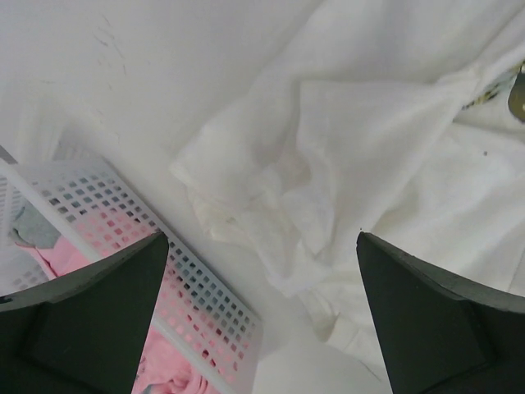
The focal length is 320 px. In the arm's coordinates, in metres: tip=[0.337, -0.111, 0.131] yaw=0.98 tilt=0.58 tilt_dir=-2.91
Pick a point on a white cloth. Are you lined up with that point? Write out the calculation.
White cloth: at (341, 144)
Where the gripper would land: (328, 159)
Offset right in the picture ≈ 0.009 m
Offset up in the picture ≈ 0.014 m
Picture right, in the arm's axes = (cos(yaw), sin(yaw)) = (cos(0.98), sin(0.98)) = (0.557, 0.830)
Picture up, in the arm's axes = (-sin(yaw), cos(yaw)) = (-0.830, 0.557)
Move = offset right · picture right + offset up · picture up = 0.009 · (0.557, 0.830) + 0.014 · (-0.830, 0.557) = (-0.007, 0.015) m
Target = tip + move = (0.337, -0.111) + (-0.007, 0.015) = (0.330, -0.096) m
Length of the move = √((-0.007)² + 0.015²) = 0.017 m
Lined up (within 0.02 m)? 0.017 < 0.02, so yes
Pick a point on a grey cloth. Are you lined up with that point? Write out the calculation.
Grey cloth: at (31, 230)
Where the gripper would land: (328, 159)
Offset right in the picture ≈ -0.307 m
Offset up in the picture ≈ -0.108 m
Picture right, in the arm's axes = (cos(yaw), sin(yaw)) = (cos(0.98), sin(0.98)) = (0.557, 0.830)
Picture up, in the arm's axes = (-sin(yaw), cos(yaw)) = (-0.830, 0.557)
Move = offset right · picture right + offset up · picture up = -0.307 · (0.557, 0.830) + (-0.108) · (-0.830, 0.557) = (-0.081, -0.315) m
Target = tip + move = (0.337, -0.111) + (-0.081, -0.315) = (0.256, -0.426) m
Length of the move = √((-0.081)² + (-0.315)²) = 0.325 m
Lined up (within 0.02 m)? 0.325 ≥ 0.02, so no
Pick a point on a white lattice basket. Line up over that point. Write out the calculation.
White lattice basket: at (79, 194)
Where the gripper would land: (328, 159)
Offset right in the picture ≈ -0.221 m
Offset up in the picture ≈ -0.052 m
Picture right, in the arm's axes = (cos(yaw), sin(yaw)) = (cos(0.98), sin(0.98)) = (0.557, 0.830)
Picture up, in the arm's axes = (-sin(yaw), cos(yaw)) = (-0.830, 0.557)
Move = offset right · picture right + offset up · picture up = -0.221 · (0.557, 0.830) + (-0.052) · (-0.830, 0.557) = (-0.080, -0.212) m
Target = tip + move = (0.337, -0.111) + (-0.080, -0.212) = (0.257, -0.323) m
Length of the move = √((-0.080)² + (-0.212)²) = 0.227 m
Lined up to begin with (within 0.02 m)? 0.227 ≥ 0.02, so no
